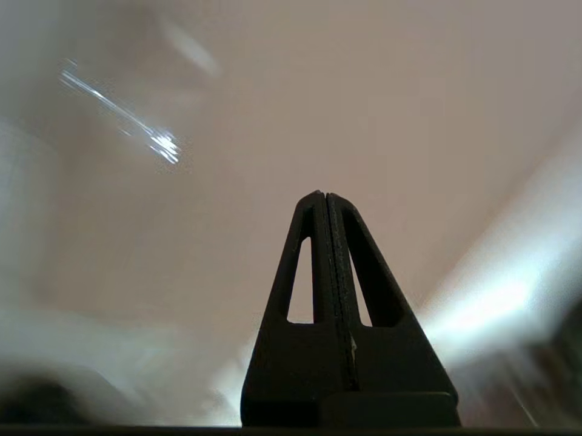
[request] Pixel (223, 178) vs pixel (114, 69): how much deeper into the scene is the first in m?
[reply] 0.094
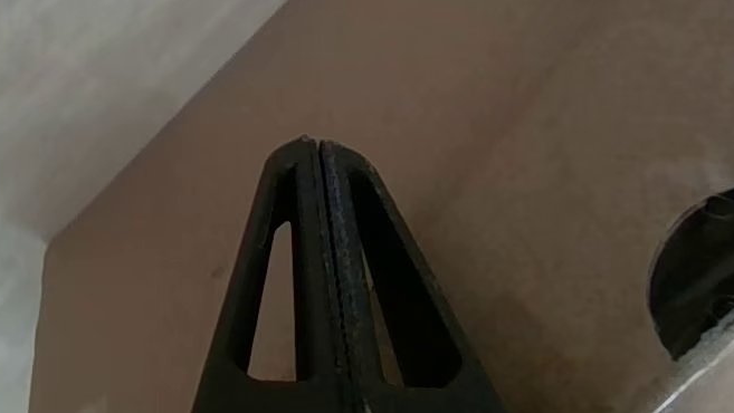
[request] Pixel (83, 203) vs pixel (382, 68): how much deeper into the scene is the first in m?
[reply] 0.061
